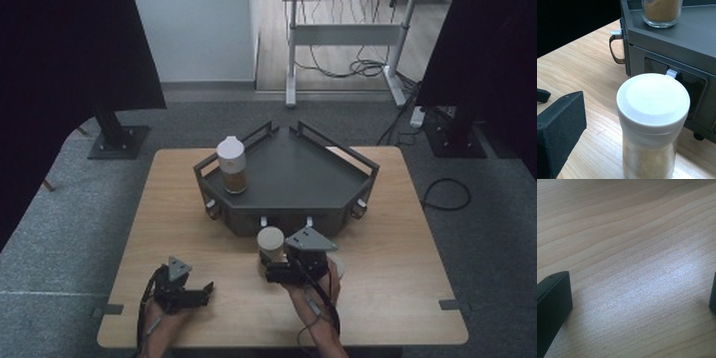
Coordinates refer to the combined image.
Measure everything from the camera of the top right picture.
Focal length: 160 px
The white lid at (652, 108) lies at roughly 4.4 in from the camera.
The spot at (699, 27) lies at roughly 8.9 in from the camera.
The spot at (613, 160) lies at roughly 8.3 in from the camera.
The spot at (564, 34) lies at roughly 46.1 in from the camera.
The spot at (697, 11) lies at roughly 10.6 in from the camera.
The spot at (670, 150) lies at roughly 5.3 in from the camera.
